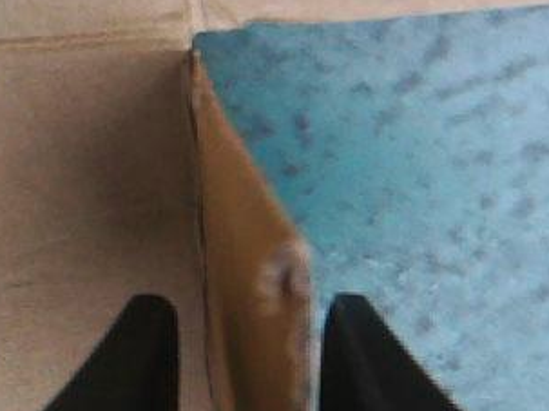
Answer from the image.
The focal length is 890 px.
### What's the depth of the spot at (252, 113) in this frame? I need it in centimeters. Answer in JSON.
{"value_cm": 15}

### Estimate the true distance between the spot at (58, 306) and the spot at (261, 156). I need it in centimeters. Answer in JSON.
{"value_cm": 4}

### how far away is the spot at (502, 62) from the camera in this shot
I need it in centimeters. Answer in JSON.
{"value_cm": 15}

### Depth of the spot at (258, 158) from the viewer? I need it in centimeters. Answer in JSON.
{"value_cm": 15}

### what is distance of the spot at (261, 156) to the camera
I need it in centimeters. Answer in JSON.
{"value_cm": 15}

